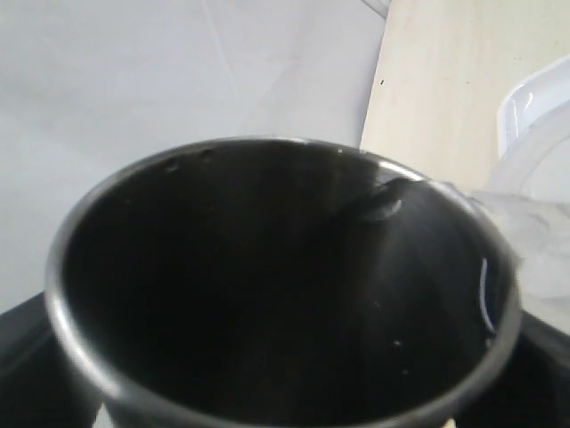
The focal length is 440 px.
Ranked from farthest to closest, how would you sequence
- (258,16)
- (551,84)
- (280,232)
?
(258,16), (551,84), (280,232)

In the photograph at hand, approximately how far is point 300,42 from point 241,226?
1.672 ft

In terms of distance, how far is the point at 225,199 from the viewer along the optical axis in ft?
0.415

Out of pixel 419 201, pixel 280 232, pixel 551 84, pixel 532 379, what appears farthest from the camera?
pixel 551 84

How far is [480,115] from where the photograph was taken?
40.6cm

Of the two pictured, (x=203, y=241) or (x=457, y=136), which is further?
(x=457, y=136)

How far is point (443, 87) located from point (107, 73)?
350 millimetres

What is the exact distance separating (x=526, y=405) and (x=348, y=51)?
2.023 feet

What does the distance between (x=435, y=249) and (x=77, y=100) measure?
40.1cm

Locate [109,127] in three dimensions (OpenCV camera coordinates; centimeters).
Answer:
(-16.8, -6.5, 42.6)

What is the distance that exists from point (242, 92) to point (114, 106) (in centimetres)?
14.9

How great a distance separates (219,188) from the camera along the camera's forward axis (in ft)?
0.407

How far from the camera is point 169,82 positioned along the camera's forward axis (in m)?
0.473

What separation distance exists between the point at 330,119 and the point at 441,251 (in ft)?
1.605

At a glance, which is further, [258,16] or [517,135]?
[258,16]

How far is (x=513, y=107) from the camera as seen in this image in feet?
1.200

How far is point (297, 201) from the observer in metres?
0.131

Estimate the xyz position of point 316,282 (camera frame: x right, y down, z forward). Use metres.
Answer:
(0.010, 0.027, 0.136)

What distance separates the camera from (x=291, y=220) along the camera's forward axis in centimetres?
13.4

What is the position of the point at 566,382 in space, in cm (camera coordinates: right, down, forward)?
(4.2, 2.8, 6.6)

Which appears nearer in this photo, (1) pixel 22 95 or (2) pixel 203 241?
(2) pixel 203 241

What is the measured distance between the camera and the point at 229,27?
1.763 ft

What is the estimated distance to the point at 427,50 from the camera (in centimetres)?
54.0
